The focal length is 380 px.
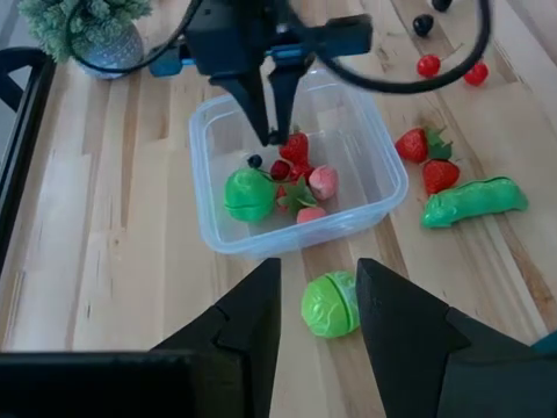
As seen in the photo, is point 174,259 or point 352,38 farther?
point 174,259

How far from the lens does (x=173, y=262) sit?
37.6cm

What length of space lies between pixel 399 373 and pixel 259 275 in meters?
0.04

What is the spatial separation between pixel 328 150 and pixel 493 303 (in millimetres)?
215

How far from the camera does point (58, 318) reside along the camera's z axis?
0.37 meters

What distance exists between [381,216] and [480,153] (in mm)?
147

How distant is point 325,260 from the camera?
0.34 metres

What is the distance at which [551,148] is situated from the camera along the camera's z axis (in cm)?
35.9

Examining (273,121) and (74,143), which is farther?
(74,143)

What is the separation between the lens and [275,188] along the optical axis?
372 mm

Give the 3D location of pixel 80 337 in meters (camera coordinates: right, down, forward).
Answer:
(-0.185, 0.120, 0.355)

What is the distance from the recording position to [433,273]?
0.32 meters

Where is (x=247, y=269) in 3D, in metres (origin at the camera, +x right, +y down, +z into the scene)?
(-0.029, 0.058, 0.356)

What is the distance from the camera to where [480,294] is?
30.2cm

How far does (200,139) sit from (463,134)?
10.72 inches

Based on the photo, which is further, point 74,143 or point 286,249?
point 74,143

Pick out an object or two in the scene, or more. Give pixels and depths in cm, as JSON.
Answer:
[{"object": "round green cabbage", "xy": [326, 304], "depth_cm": 28.9}, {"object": "long green vegetable", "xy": [472, 202], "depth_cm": 31.7}]

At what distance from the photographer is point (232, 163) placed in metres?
0.43
